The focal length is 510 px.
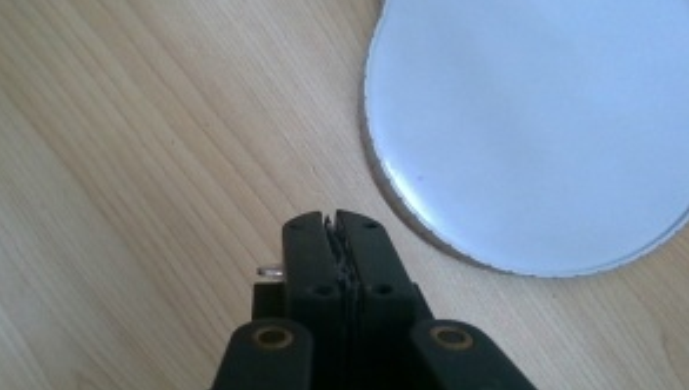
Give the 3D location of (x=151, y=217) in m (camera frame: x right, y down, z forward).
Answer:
(-0.093, 0.011, 0.238)

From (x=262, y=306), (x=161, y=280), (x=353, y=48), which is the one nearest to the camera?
(x=262, y=306)

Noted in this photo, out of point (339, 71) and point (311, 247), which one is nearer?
point (311, 247)

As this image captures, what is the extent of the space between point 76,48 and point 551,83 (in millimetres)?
229

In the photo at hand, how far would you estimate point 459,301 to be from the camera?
247mm

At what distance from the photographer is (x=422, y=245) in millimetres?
248

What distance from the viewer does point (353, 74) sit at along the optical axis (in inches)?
10.05

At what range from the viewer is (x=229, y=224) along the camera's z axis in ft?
0.79

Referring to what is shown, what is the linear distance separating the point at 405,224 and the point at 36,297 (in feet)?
0.60

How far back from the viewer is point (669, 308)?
0.26 meters

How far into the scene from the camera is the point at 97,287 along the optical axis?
232 millimetres

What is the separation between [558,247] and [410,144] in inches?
3.20

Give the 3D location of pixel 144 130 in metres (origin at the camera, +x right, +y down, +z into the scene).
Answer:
(-0.098, -0.032, 0.243)

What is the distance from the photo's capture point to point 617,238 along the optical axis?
245 millimetres

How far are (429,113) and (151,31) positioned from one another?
141mm

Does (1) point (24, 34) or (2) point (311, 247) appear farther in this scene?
(1) point (24, 34)

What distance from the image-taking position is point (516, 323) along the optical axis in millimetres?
248

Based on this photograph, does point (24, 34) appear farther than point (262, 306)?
Yes

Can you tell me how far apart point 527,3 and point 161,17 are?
17.6 cm

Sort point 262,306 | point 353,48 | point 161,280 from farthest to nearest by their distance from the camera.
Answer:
1. point 353,48
2. point 161,280
3. point 262,306

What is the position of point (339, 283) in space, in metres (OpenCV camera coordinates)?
(-0.001, 0.015, 0.086)

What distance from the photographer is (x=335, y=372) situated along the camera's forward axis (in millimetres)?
80

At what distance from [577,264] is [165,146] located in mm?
199
